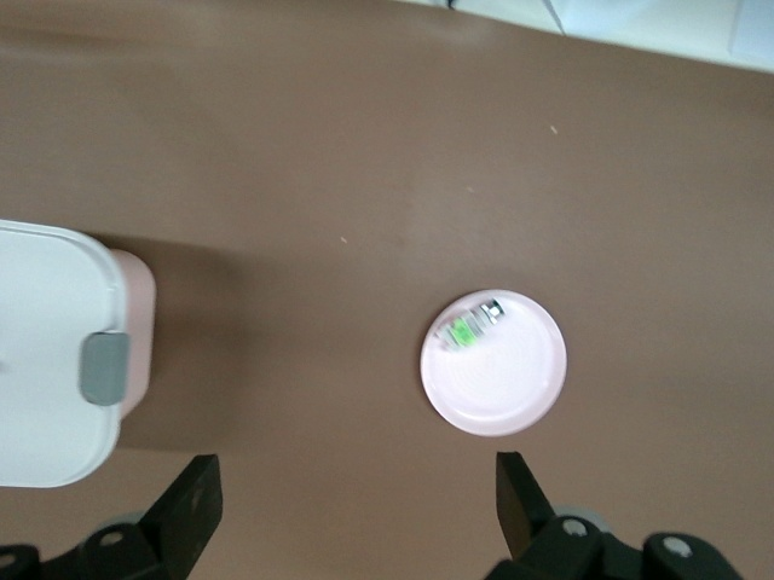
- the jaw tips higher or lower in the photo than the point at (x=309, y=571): higher
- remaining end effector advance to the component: 400 mm
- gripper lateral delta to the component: 107 mm to the right
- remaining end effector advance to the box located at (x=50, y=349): 249 mm
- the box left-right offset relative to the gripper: 287 mm to the left
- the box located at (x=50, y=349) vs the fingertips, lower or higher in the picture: higher
